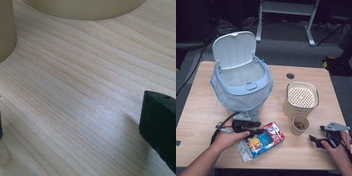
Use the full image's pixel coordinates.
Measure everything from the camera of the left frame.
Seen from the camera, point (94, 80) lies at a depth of 0.121 meters.
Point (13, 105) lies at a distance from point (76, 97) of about 0.038 meters.
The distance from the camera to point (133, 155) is 0.102 meters.
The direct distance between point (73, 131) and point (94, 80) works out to 0.036 meters.
